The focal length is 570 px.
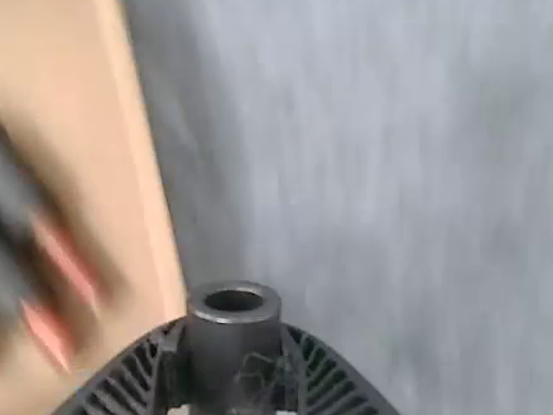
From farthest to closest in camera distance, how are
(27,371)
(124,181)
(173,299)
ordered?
(124,181) → (27,371) → (173,299)

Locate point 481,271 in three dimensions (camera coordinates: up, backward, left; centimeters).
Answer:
(-2.1, -18.3, -6.6)

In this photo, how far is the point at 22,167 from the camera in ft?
0.597

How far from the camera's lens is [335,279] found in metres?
0.182

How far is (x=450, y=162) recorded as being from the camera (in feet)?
0.647

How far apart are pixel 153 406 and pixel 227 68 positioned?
0.468 feet

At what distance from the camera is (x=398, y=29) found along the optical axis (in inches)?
8.53

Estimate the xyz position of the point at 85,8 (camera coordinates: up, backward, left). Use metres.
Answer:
(0.075, -0.219, 0.072)

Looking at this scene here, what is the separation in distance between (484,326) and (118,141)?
13.6cm

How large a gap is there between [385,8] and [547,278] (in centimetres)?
11.4

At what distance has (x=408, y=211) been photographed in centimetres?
19.1

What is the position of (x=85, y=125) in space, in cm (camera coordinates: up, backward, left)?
(2.9, -20.3, 6.7)

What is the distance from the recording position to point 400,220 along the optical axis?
189 mm

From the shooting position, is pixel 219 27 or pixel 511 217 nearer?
pixel 511 217

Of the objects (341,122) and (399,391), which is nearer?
(399,391)

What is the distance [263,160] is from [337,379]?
0.105 metres

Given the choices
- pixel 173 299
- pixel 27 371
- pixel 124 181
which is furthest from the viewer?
pixel 124 181

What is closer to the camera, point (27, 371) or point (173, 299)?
point (173, 299)

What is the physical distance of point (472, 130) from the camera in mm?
202

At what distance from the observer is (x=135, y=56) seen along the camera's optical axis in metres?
0.213

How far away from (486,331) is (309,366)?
8.8 centimetres

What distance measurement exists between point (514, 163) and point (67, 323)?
0.156 meters

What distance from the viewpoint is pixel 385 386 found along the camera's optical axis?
16.9cm
